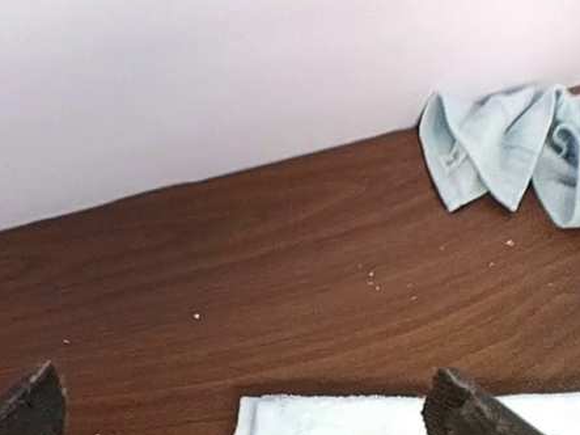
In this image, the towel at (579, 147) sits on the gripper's right.
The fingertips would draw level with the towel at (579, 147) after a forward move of 250 mm.
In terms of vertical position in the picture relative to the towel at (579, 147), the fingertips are further down.
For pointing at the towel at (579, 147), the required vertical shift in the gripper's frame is down.
